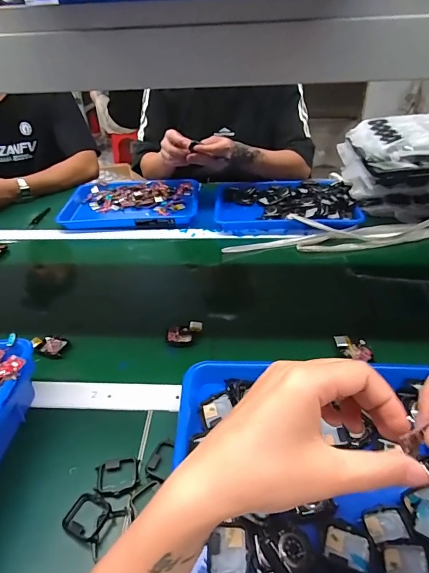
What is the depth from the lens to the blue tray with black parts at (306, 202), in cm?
88.2
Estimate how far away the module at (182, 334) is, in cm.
57.8
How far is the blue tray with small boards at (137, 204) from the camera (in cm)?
95.5
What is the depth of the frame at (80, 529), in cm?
37.5
